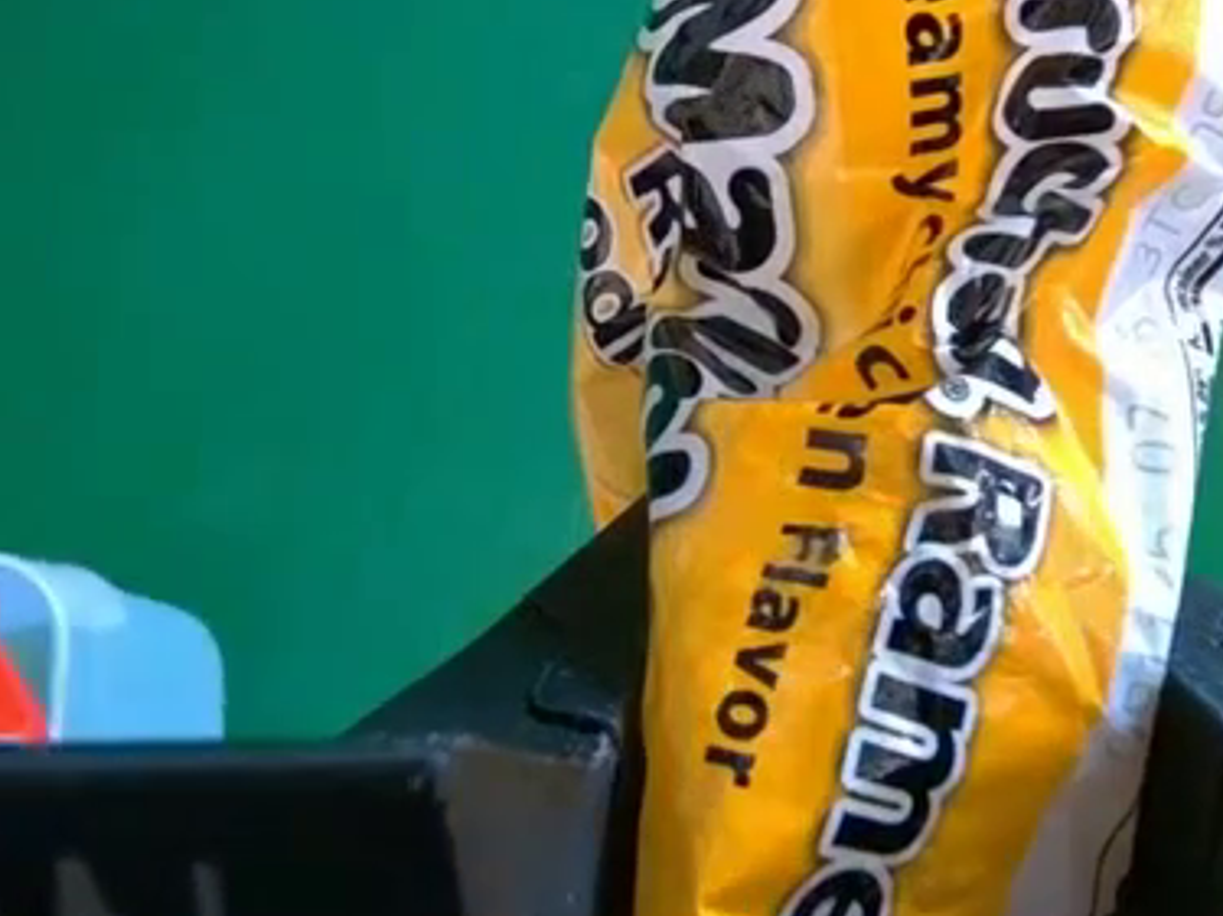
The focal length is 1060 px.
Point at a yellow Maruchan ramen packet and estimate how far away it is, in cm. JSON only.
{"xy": [911, 236], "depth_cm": 7.3}
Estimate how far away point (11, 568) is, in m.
0.202
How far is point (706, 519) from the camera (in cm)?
7.1
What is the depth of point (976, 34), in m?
0.072
